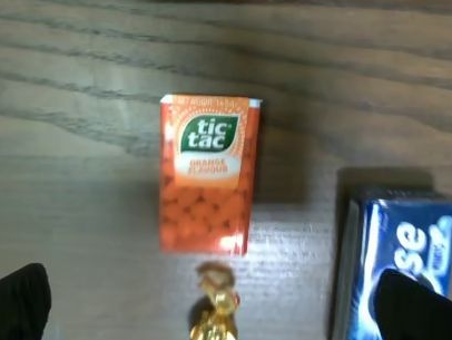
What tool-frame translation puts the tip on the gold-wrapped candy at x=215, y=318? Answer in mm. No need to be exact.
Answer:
right 2 millimetres, down 61 millimetres, forward 41 millimetres
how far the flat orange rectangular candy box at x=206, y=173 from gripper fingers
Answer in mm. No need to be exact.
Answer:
54 millimetres
